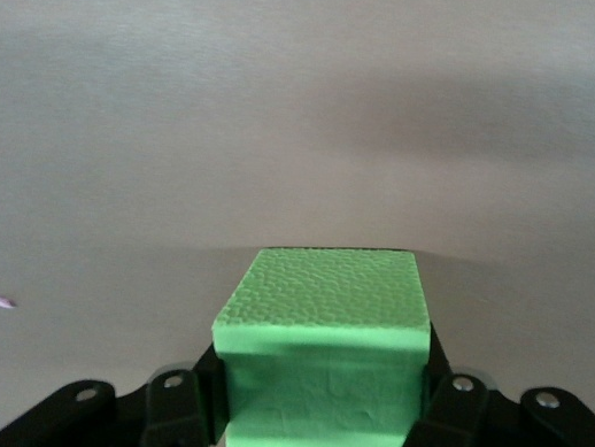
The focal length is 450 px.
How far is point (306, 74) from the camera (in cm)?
16.5
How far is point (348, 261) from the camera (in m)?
0.166
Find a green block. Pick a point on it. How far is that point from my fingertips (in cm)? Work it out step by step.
Where the fingertips would meet: pixel (330, 353), depth ≈ 16.4 cm
Green block: pixel (321, 334), depth ≈ 11.9 cm
Forward = object depth - fingertip depth = 11.9 - 16.4 = -4.5 cm
Right of the fingertips ≈ 0.0 cm
Down from the fingertips ≈ -2.2 cm
Distance = √(forward² + right² + down²) = √((-4.5)² + 0.0² + (-2.2)²) = 5.0 cm
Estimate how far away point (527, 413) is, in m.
0.103
